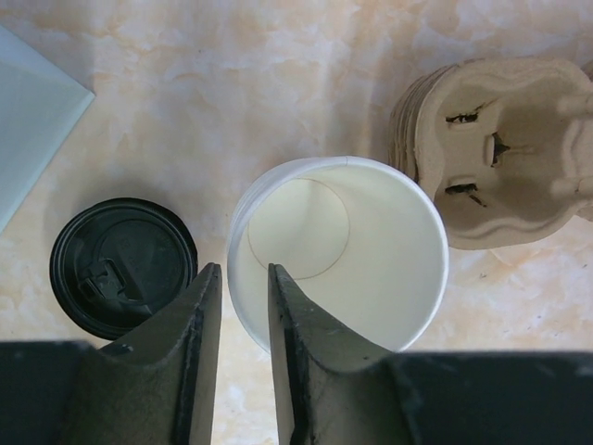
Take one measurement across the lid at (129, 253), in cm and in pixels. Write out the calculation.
Actual size ≈ 9.4 cm
Endpoints: (61, 306), (177, 217)
Size in pixels = √((177 − 61)² + (306 − 217)²) = 146 px
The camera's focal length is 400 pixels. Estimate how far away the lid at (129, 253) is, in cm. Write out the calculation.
Distance from the camera = focal length × actual size / size in pixels = 400 × 9.4 / 146 = 25.8 cm
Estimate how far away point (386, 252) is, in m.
0.185
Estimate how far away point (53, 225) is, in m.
0.288
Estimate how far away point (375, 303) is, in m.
0.182
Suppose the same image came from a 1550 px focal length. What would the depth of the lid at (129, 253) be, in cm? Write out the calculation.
Distance from the camera = focal length × actual size / size in pixels = 1550 × 9.4 / 146 = 99.8 cm
